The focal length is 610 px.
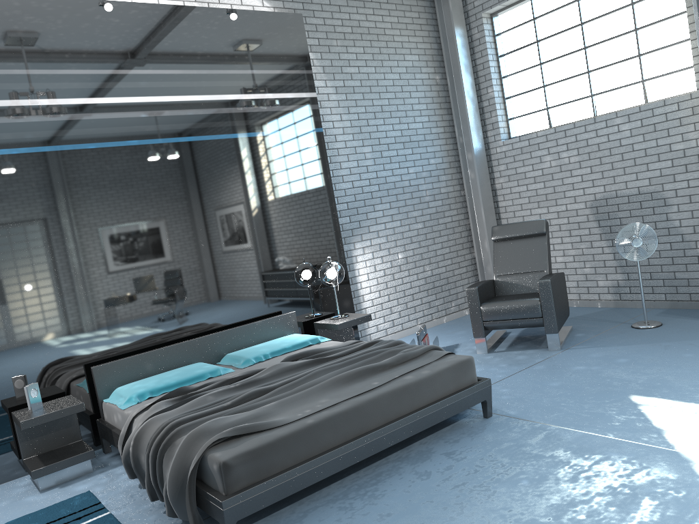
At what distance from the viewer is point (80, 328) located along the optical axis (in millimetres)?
4668

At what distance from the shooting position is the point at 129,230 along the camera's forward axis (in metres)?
4.92

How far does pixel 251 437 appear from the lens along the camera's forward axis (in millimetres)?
3097

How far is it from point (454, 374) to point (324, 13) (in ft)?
14.1

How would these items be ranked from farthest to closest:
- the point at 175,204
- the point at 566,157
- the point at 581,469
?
the point at 566,157, the point at 175,204, the point at 581,469

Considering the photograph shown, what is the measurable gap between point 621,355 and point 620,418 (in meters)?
1.33

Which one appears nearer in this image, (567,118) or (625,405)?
(625,405)

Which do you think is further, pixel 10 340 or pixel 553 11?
pixel 553 11

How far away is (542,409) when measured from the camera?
392 centimetres

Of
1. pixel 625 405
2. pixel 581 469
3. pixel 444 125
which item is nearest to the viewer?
pixel 581 469

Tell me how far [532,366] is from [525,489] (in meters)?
2.07

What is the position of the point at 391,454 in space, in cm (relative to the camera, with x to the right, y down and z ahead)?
(25, 116, 363)

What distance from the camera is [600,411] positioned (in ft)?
12.2

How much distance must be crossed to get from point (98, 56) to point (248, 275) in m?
2.18

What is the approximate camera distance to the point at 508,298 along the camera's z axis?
548 cm

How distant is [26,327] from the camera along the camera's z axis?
4.44 metres

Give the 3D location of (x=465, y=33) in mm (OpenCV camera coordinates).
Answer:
(1368, -2708, 7157)

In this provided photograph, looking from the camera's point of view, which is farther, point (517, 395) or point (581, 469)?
point (517, 395)

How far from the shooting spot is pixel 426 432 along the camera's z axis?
388 centimetres

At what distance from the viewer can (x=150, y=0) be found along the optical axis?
5.25m

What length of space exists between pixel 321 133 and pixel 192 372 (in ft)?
9.03

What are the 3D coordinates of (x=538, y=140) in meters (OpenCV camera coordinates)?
(2.13, -1.36, 6.79)

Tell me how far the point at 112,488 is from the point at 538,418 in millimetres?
2743
